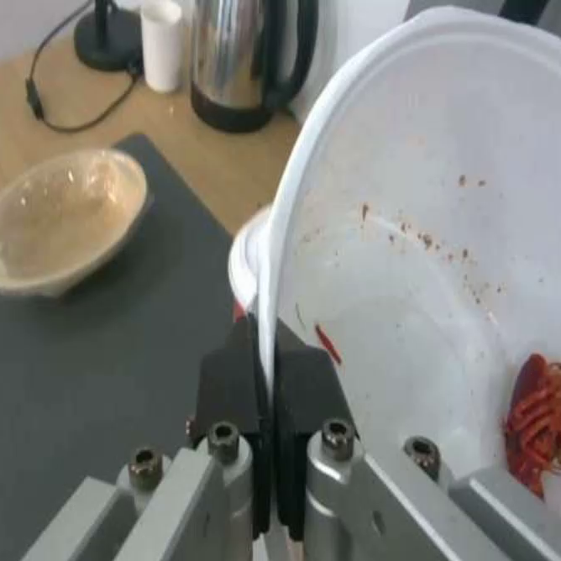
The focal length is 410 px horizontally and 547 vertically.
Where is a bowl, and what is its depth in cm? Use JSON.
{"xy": [70, 212], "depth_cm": 54.6}
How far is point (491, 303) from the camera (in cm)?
19.7
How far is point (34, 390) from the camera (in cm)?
45.7
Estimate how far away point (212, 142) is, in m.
0.689
